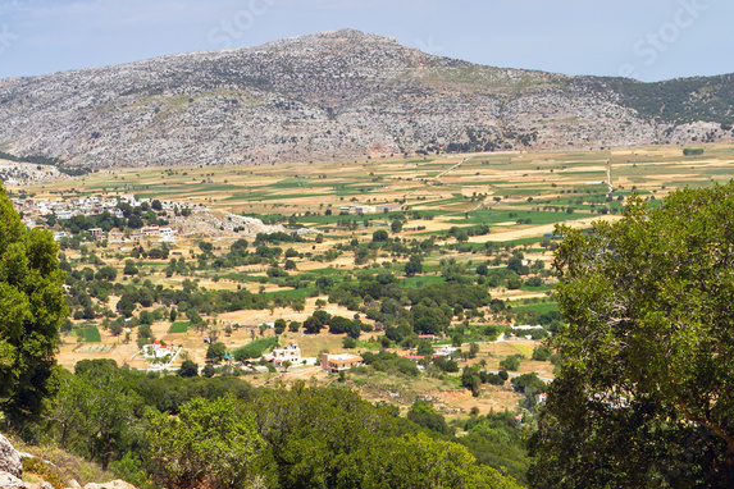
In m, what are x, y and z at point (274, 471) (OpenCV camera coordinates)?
(-2.53, 6.25, 20.42)

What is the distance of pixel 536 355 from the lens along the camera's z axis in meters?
81.6

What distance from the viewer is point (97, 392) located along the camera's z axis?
24.9 metres

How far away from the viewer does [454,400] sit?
6832cm

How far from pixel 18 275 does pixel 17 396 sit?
12.6ft

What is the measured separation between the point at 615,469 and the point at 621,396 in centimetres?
144

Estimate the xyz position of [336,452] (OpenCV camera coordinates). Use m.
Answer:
(-0.89, 5.98, 21.57)

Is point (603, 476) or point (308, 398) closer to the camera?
point (603, 476)

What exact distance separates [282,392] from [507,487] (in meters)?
10.1

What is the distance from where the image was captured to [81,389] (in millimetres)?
24315

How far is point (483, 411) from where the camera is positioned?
2589 inches

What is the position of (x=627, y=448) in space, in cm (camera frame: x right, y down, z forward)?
(426, 340, 1294)

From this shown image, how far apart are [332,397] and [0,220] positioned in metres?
12.1

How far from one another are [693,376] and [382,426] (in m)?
16.6

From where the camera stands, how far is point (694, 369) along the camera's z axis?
10.7 metres

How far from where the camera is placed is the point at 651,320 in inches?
431

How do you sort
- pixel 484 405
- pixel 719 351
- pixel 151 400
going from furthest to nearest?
pixel 484 405, pixel 151 400, pixel 719 351

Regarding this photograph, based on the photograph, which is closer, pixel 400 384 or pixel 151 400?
pixel 151 400

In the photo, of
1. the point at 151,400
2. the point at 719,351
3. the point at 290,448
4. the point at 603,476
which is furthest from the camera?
the point at 151,400

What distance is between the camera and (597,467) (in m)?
13.6

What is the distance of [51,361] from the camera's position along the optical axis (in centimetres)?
2111

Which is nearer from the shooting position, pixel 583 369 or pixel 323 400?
pixel 583 369

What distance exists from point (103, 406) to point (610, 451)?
17.7 meters
